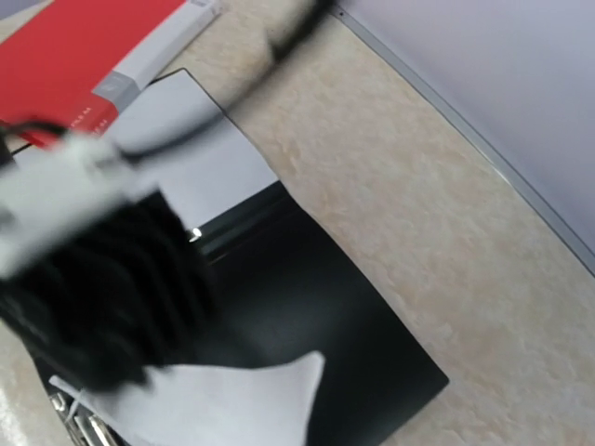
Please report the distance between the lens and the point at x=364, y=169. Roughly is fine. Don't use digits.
twenty-two inches
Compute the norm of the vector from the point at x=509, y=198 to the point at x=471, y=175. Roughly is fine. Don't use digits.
two inches
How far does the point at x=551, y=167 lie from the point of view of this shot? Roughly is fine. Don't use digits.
twenty-one inches
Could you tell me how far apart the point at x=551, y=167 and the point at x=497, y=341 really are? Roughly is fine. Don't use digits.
nine inches
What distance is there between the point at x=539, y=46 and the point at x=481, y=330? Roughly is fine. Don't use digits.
twelve inches
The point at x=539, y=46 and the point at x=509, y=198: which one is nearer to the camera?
the point at x=539, y=46
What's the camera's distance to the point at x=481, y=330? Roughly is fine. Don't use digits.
nineteen inches
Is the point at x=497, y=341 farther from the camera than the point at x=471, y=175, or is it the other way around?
the point at x=471, y=175
